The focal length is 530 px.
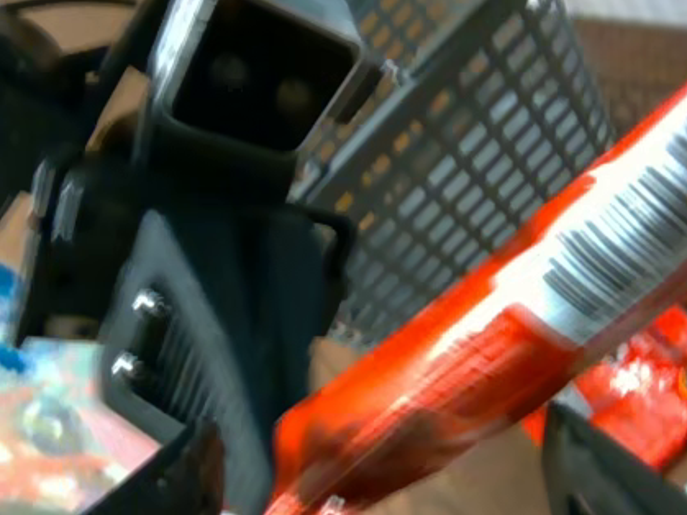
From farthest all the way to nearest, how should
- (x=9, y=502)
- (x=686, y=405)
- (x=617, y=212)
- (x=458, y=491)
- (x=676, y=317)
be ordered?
(x=9, y=502), (x=458, y=491), (x=676, y=317), (x=686, y=405), (x=617, y=212)

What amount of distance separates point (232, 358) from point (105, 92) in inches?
5.07

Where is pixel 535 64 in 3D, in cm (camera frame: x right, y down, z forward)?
(15.1, -15.1, 41.0)

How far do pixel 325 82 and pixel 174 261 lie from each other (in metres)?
0.061

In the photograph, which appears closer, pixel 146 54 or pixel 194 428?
pixel 194 428

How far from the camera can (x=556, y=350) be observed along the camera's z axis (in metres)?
0.069

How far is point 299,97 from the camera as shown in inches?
5.70

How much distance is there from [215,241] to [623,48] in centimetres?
66.7

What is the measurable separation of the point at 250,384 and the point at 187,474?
0.120 feet

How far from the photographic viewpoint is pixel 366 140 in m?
0.397

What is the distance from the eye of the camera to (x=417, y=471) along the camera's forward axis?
0.289 feet

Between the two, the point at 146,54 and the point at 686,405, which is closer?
the point at 146,54

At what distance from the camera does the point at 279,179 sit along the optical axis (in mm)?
169

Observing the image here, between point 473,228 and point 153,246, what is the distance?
0.389 metres

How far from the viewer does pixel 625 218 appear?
0.203ft

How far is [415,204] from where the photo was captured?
0.449 metres

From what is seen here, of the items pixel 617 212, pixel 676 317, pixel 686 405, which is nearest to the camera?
pixel 617 212

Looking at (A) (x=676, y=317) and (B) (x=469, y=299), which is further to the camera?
(A) (x=676, y=317)

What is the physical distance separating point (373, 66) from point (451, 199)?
330 millimetres

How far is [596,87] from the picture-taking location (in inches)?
17.59

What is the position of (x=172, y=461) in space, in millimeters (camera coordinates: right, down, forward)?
(-24, 29, 77)

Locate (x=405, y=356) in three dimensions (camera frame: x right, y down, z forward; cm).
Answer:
(0.9, 1.5, 8.0)

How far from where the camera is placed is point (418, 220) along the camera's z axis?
460mm
